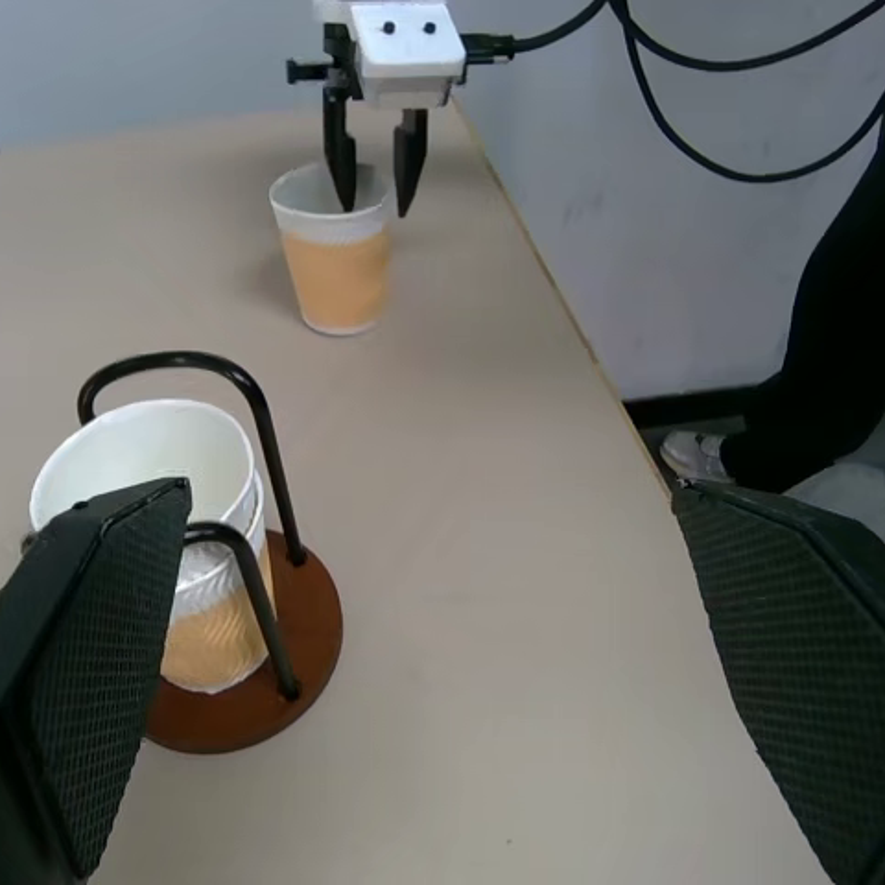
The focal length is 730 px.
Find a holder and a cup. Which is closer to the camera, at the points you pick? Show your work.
Holder: at (231, 719), depth ≈ 25.5 cm
Cup: at (338, 249), depth ≈ 38.9 cm
Comparison: 25.5 < 38.9
Closer to the camera: holder
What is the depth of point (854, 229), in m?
0.774
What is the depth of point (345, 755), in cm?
26.6
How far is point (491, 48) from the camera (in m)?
0.359
